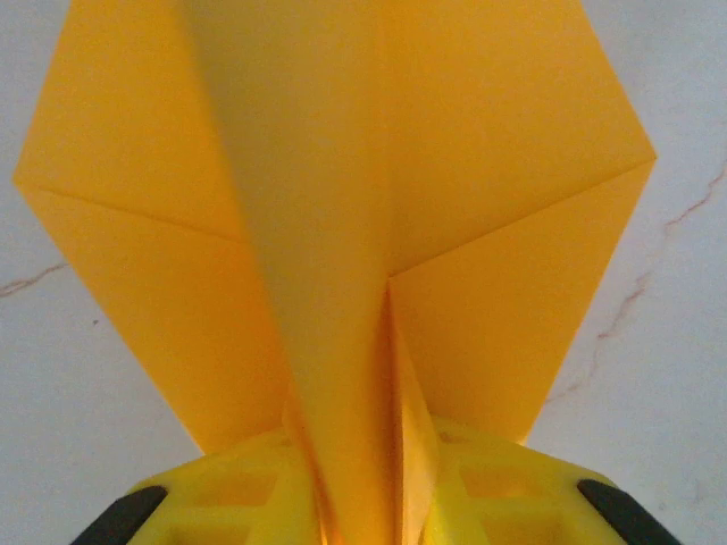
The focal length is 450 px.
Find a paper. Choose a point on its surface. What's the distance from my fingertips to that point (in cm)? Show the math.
Where the fingertips would meet: pixel (371, 438), depth: about 9.4 cm
Paper: pixel (491, 192), depth: about 9.5 cm
Forward = object depth - fingertip depth = 9.5 - 9.4 = 0.1 cm
Right of the fingertips: about 2.6 cm
Down from the fingertips: about -5.2 cm
Distance = sqrt(forward^2 + right^2 + down^2) = sqrt(0.1^2 + 2.6^2 + (-5.2)^2) = 5.8 cm
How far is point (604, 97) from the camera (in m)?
0.09
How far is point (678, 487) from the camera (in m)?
0.10
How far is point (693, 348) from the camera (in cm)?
10.1
